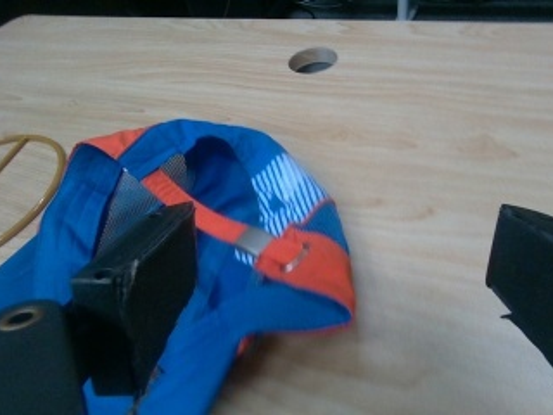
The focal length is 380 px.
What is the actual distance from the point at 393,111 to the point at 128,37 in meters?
0.383

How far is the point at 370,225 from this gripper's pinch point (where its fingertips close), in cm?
13.0

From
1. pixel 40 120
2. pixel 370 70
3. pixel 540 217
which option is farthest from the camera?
pixel 40 120

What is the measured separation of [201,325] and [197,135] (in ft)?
0.404

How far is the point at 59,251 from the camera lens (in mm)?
231

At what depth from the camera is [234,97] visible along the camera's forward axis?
36.1 centimetres

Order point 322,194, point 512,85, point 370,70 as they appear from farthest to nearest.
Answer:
point 370,70, point 512,85, point 322,194

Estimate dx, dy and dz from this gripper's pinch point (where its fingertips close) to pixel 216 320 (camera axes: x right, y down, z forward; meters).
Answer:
(-0.046, 0.049, 0.075)

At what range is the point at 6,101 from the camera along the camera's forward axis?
0.455 meters

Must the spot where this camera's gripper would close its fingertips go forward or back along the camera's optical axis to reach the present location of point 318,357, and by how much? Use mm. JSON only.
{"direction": "forward", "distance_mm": 79}

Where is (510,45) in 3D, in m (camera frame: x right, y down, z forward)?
(0.212, -0.147, 0.322)

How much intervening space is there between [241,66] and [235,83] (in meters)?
0.033

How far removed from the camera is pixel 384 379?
177 millimetres

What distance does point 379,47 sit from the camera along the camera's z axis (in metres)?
0.364

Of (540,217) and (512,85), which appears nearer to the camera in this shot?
(540,217)

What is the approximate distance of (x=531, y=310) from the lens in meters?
0.076

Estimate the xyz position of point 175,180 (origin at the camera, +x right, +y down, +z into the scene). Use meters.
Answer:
(-0.066, -0.018, 0.253)

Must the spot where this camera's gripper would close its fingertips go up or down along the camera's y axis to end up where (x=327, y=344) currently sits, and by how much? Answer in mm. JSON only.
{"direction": "down", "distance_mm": 65}

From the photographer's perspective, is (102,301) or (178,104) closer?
(102,301)

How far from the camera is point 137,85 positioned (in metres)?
0.415

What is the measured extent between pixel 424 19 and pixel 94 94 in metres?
1.571

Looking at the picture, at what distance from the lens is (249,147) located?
0.809 ft

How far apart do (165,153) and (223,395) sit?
0.150 m

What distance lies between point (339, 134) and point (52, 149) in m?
0.269

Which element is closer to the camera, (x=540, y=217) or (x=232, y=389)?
(x=540, y=217)

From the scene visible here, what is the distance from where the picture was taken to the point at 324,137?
0.297 meters

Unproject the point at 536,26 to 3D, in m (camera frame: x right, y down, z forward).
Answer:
(0.245, -0.171, 0.333)
